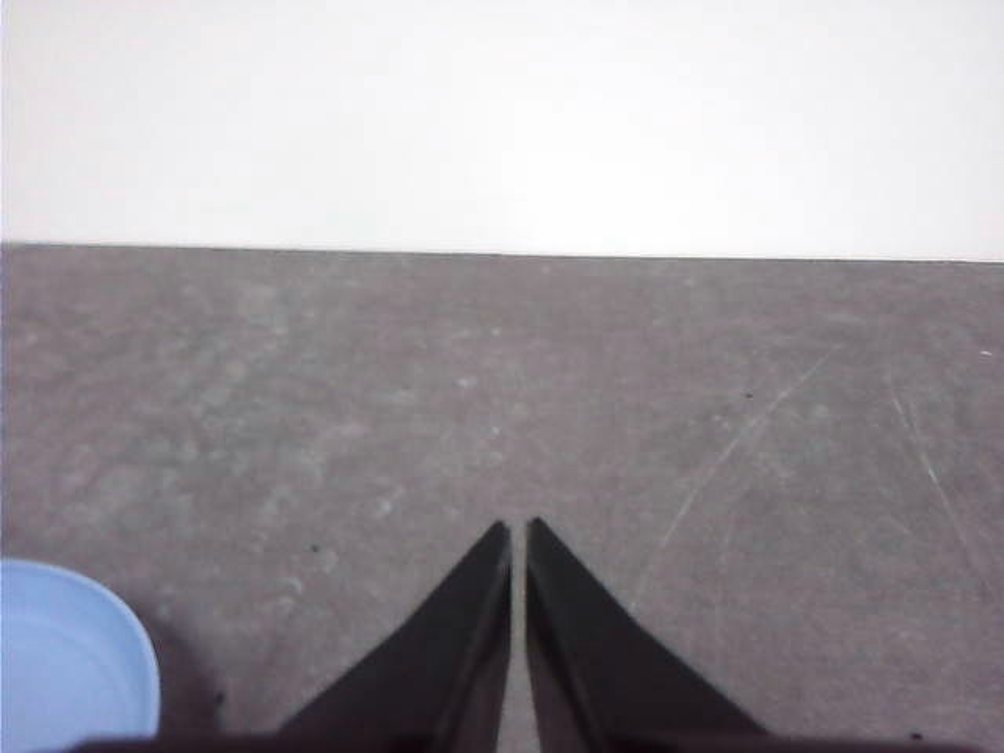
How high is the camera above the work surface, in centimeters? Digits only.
22.7
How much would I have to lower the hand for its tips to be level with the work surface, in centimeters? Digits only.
14.4
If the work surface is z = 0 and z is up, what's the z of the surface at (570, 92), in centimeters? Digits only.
15.7
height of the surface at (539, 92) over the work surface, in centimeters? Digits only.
15.7
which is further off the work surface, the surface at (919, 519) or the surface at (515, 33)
surface at (515, 33)
